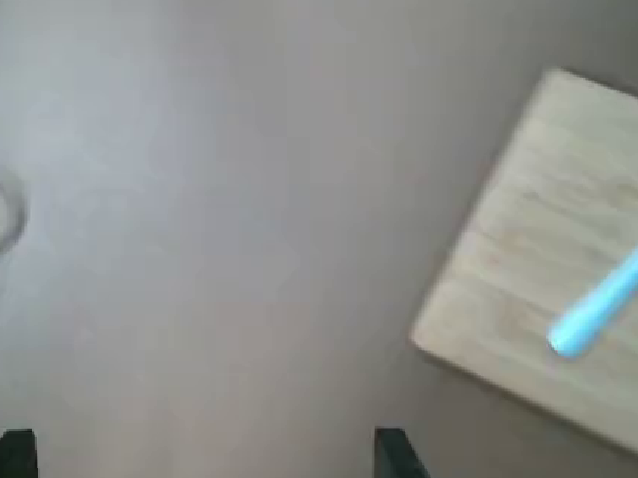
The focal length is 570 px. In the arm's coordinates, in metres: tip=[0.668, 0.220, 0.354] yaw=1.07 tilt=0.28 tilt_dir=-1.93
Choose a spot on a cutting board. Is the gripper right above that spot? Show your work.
Cutting board: pixel (595, 157)
Where the gripper would land: (345, 236)
Error right in the picture ≈ 0.185 m
Error up in the picture ≈ 0.068 m
Picture right, in the arm's axes = (cos(yaw), sin(yaw)) = (cos(1.07), sin(1.07)) = (0.480, 0.877)
Picture up, in the arm's axes = (-sin(yaw), cos(yaw)) = (-0.877, 0.480)
Move = error right × picture right + error up × picture up = 0.185 × (0.480, 0.877) + 0.068 × (-0.877, 0.480) = (0.029, 0.195) m
Target = tip + move = (0.668, 0.220) + (0.029, 0.195) = (0.697, 0.415) m
Length of the move = √(0.029² + 0.195²) = 0.197 m
Lined up (within 0.02 m)? 0.197 ≥ 0.02, so no
